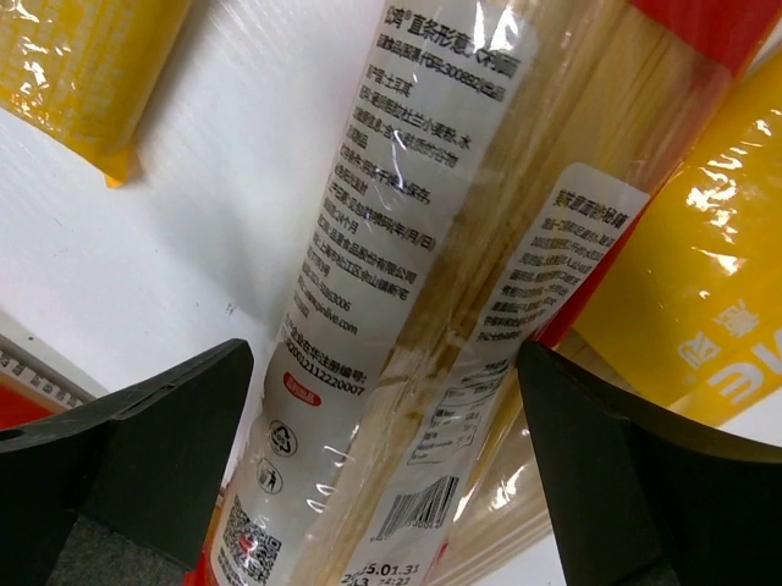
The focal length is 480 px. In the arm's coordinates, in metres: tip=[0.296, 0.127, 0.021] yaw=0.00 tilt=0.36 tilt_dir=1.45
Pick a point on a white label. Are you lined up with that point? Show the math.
White label: at (590, 208)
Spot straight below the gripper: (383, 351)
Gap right in the image ≈ 0.047 m
Gap up in the image ≈ 0.053 m
Image right, in the arm's axes = (cos(yaw), sin(yaw)) = (cos(0.00), sin(0.00)) = (1.000, 0.000)
Image up, in the arm's axes = (-sin(yaw), cos(yaw)) = (0.000, 1.000)
Move = gap right × image right + gap up × image up = 0.047 × (1.000, 0.000) + 0.053 × (0.000, 1.000) = (0.047, 0.053) m
Goal = tip + move = (0.296, 0.127) + (0.047, 0.053) = (0.343, 0.180) m
Length of the move = √(0.047² + 0.053²) = 0.071 m
Lined up (within 0.02 m)? 0.071 ≥ 0.02, so no
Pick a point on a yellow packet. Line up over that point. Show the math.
Yellow packet: at (82, 61)
Spot straight below the gripper: (383, 351)
Gap right in the image ≈ -0.066 m
Gap up in the image ≈ 0.082 m
Image right, in the arm's axes = (cos(yaw), sin(yaw)) = (cos(0.00), sin(0.00)) = (1.000, 0.000)
Image up, in the arm's axes = (-sin(yaw), cos(yaw)) = (0.000, 1.000)
Move = gap right × image right + gap up × image up = -0.066 × (1.000, 0.000) + 0.082 × (0.000, 1.000) = (-0.066, 0.082) m
Goal = tip + move = (0.296, 0.127) + (-0.066, 0.082) = (0.230, 0.209) m
Length of the move = √((-0.066)² + 0.082²) = 0.105 m
Lined up before the move (within 0.02 m)? 0.105 ≥ 0.02, so no
